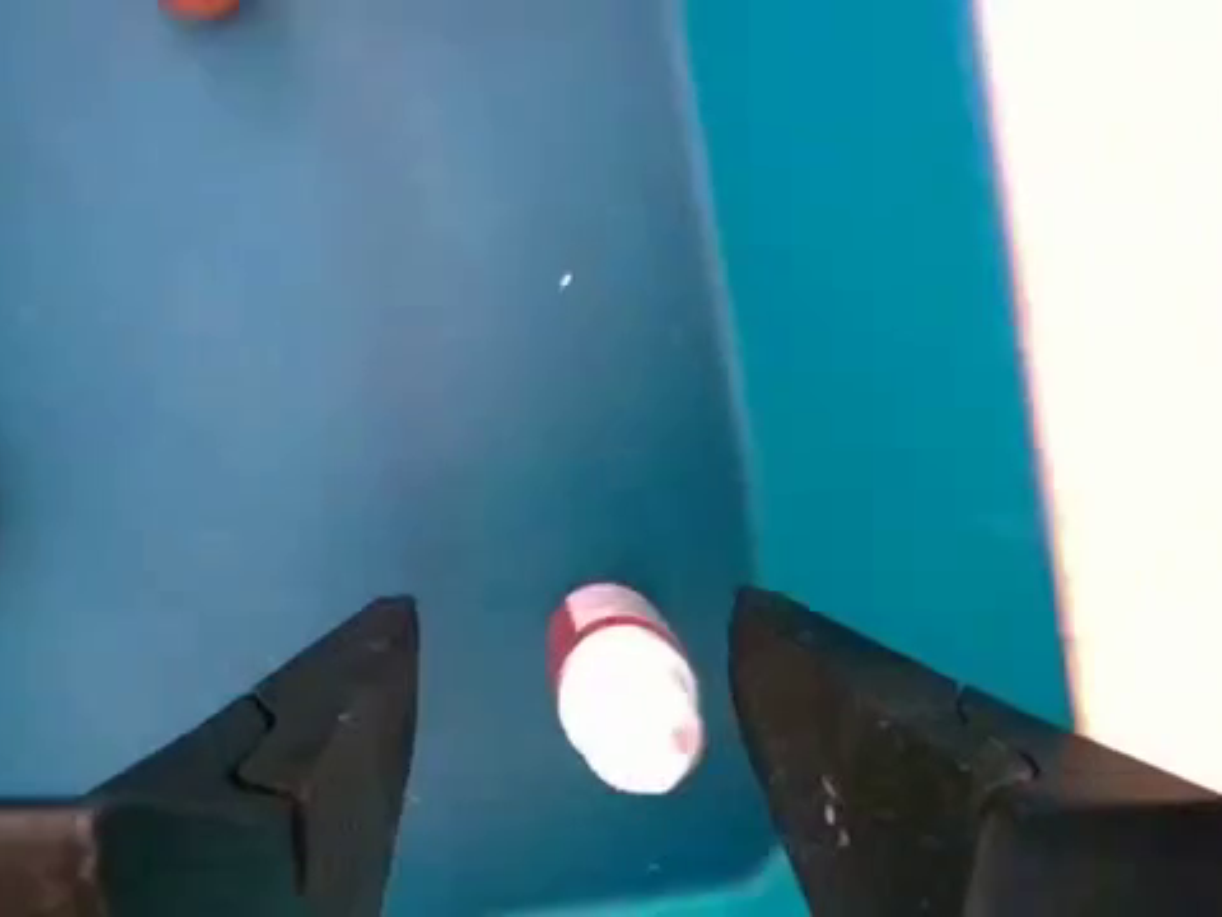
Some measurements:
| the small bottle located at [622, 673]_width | 17mm |
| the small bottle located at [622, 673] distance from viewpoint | 99mm |
